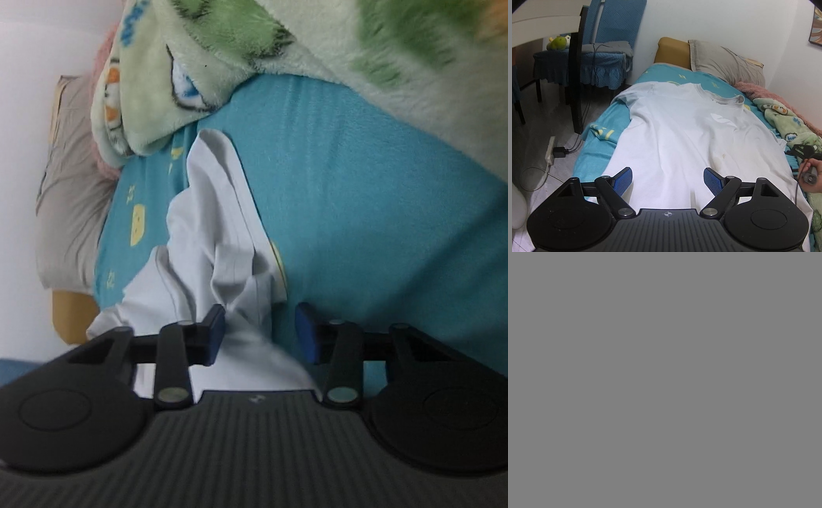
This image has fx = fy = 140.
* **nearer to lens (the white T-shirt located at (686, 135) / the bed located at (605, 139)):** the bed
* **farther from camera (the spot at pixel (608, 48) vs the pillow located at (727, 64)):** the pillow located at (727, 64)
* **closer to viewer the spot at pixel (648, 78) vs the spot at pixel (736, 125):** the spot at pixel (736, 125)
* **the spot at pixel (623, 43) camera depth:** 89.4 cm
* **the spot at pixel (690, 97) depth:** 46.4 cm
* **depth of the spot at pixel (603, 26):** 83.4 cm
